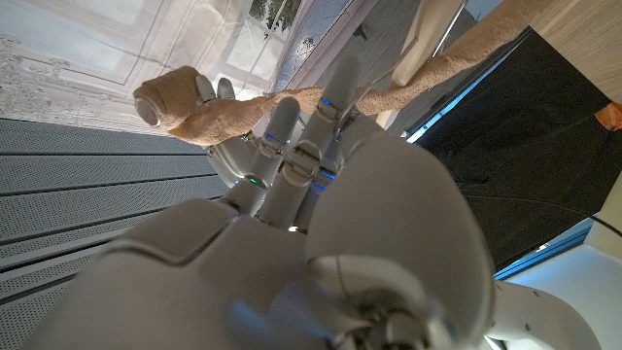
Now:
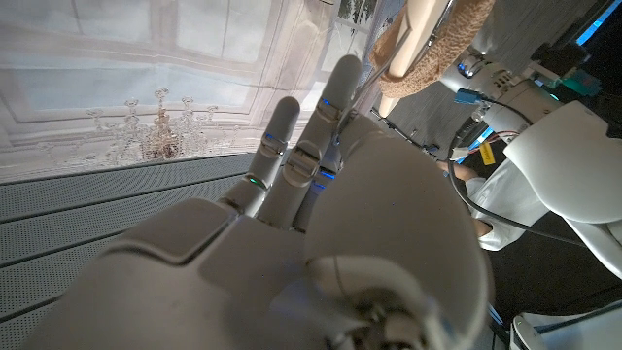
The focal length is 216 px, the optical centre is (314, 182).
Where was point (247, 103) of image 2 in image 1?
[120, 71]
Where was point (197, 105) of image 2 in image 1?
[30, 51]
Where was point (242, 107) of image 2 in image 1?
[112, 74]
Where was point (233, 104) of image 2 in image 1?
[97, 66]
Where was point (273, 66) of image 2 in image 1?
[161, 39]
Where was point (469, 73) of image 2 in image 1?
hidden
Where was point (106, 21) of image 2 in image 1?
out of view
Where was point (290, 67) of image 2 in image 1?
[185, 47]
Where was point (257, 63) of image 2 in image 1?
[135, 28]
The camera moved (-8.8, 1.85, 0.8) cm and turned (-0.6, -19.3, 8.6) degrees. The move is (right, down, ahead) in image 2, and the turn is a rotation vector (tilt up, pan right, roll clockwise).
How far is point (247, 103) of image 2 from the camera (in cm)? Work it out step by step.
Same point in image 1: (120, 71)
Lens distortion: small, but non-square pixels can throw off triangulation
Depth by eye ≈ 56.0 cm
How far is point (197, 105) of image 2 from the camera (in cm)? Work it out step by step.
Same point in image 1: (30, 51)
Lens distortion: small, but non-square pixels can throw off triangulation
Depth by eye ≈ 50.1 cm
